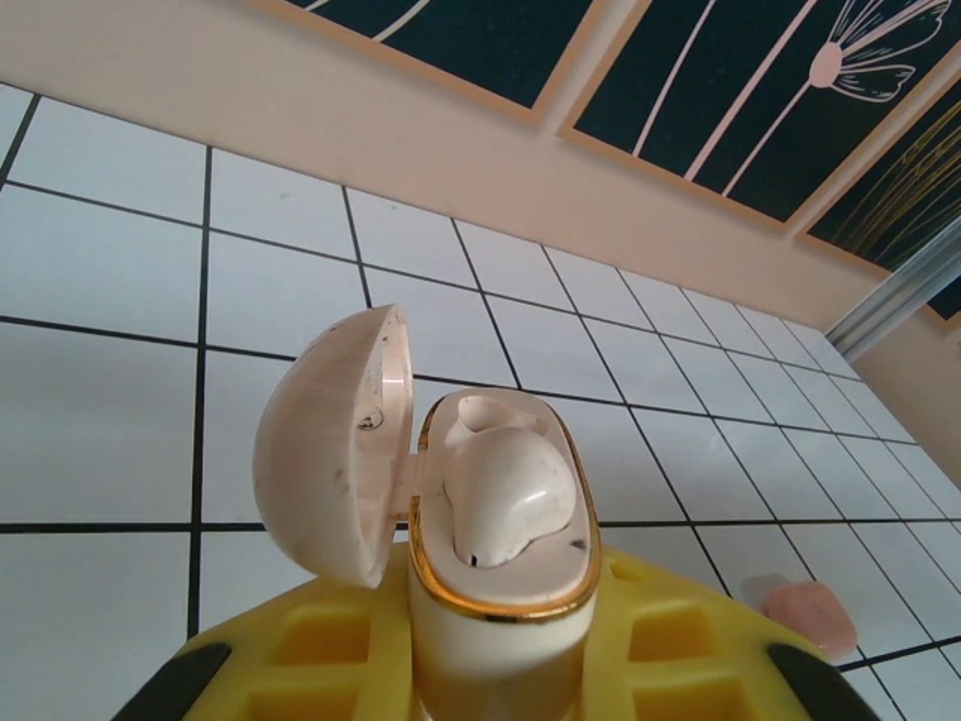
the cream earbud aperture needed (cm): 1.4
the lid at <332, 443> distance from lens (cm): 5.8
